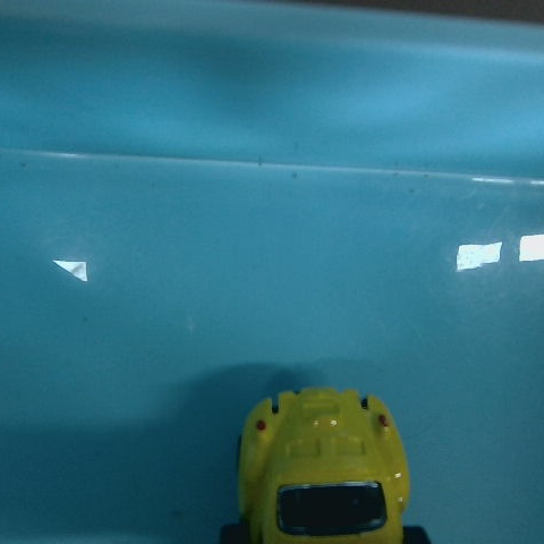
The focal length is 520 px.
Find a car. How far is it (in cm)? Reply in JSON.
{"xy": [322, 458], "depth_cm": 12.6}
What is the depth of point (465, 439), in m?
0.18
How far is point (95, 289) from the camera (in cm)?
16.2
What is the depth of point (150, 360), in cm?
16.7
